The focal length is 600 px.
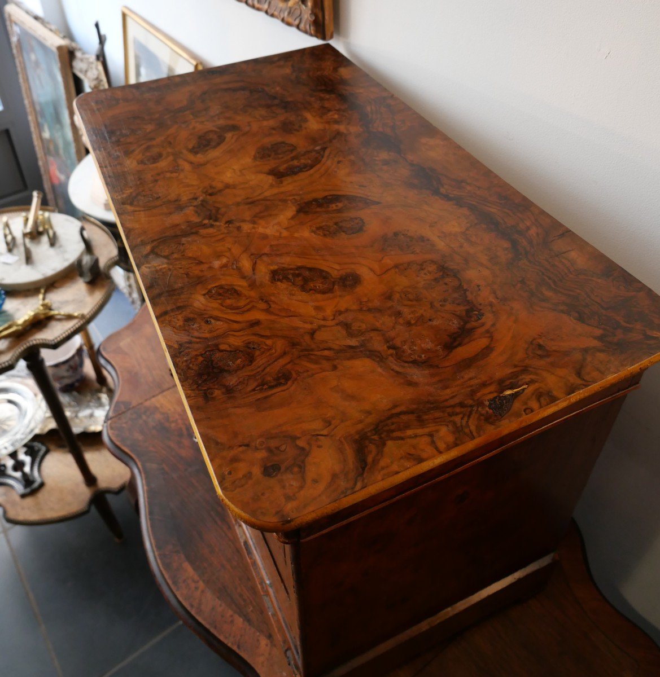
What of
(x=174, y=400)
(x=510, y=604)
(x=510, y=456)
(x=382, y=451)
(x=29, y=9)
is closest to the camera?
(x=382, y=451)

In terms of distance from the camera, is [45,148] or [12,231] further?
[45,148]

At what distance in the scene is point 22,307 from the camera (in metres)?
1.33

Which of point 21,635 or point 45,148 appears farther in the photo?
point 45,148

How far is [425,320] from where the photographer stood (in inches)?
23.1

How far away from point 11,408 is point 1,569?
0.45m

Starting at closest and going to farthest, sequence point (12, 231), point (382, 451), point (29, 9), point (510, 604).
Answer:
point (382, 451), point (510, 604), point (12, 231), point (29, 9)

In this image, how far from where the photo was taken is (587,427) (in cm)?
63

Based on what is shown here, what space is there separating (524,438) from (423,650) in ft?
1.49

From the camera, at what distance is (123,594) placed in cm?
158

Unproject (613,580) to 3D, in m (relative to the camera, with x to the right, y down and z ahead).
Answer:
(0.47, 0.40, 0.99)

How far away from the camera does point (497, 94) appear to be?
2.60ft

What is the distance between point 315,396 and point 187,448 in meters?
0.57

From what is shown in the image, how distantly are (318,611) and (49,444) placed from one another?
52.3 inches

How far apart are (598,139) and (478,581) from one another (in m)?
0.57

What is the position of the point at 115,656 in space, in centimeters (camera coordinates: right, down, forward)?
(-53, 78, 147)

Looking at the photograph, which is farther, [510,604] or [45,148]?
[45,148]

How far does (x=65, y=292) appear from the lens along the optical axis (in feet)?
4.50

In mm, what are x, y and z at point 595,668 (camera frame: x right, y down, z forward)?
(370, 460, 835)

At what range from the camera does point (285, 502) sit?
45cm

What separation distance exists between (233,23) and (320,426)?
1.13 meters

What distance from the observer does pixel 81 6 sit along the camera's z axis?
215 cm

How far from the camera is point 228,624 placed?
831 millimetres
